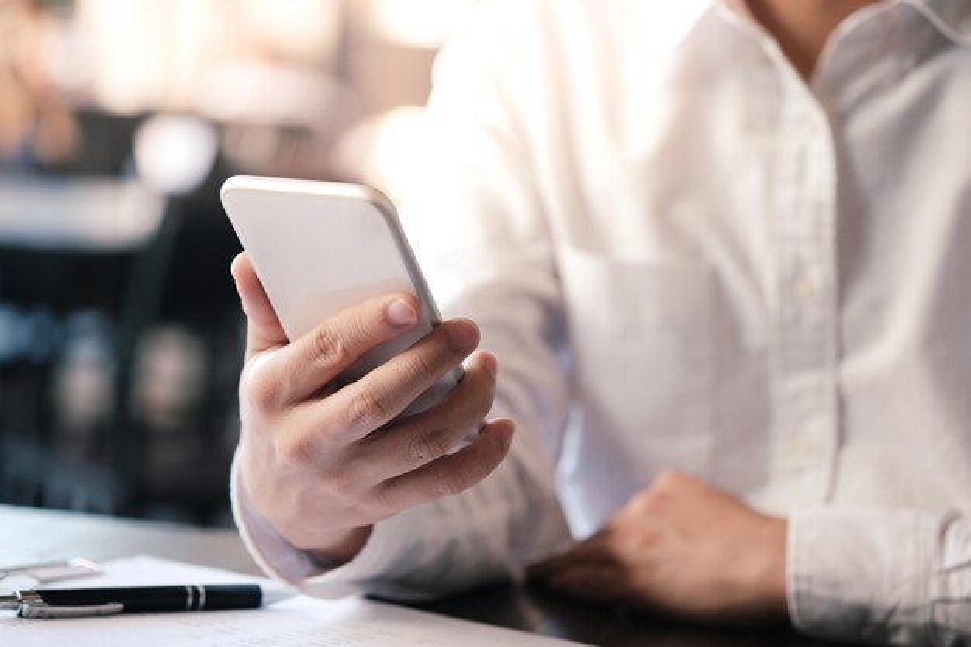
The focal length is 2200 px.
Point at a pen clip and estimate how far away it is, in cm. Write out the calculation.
Location: (48, 610)
Opposite edges: (20, 605), (123, 610)
Span in the image = sqrt((123 - 20)^2 + (610 - 605)^2) = 103 px
Real span ≈ 4.0 cm
Depth = focal length * real span / span in the image = 2200 * 4.0 / 103 = 85.4 cm
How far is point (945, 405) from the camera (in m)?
1.082
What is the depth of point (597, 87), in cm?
114.8
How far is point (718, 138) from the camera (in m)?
1.130
